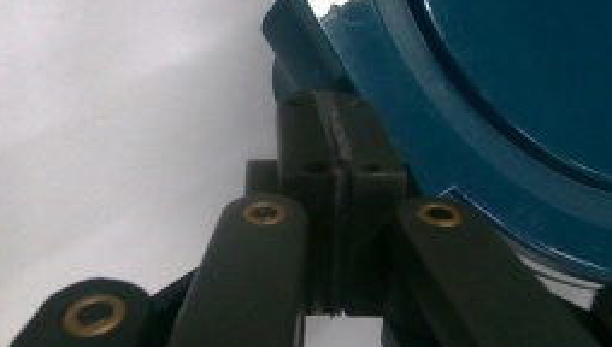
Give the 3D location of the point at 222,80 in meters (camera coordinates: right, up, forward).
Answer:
(-0.026, 0.029, 0.164)

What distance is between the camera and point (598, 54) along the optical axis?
0.428ft

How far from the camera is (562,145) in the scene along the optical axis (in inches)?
4.53

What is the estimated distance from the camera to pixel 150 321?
0.203ft

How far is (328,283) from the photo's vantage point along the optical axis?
0.087m

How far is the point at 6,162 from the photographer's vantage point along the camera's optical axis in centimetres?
13.7

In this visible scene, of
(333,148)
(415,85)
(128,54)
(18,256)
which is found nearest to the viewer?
(333,148)

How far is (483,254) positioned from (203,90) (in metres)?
0.112

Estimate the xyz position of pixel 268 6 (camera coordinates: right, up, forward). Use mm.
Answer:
(-13, 57, 176)

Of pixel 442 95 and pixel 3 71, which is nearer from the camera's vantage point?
pixel 442 95

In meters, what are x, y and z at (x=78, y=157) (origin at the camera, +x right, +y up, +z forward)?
(-0.064, 0.004, 0.143)

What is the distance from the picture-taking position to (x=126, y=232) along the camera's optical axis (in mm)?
143

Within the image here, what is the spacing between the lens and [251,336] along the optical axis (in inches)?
2.19

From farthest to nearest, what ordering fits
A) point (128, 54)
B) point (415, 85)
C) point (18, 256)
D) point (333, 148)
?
point (128, 54) → point (18, 256) → point (415, 85) → point (333, 148)

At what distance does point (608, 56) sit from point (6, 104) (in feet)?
0.521

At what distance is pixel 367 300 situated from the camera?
0.287ft

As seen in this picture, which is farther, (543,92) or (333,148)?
(543,92)

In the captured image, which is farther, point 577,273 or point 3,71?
point 3,71

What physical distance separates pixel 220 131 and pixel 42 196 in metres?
0.053

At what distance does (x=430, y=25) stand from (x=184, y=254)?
0.290ft

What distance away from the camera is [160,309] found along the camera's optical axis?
6.9 centimetres

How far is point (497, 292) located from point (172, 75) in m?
0.123
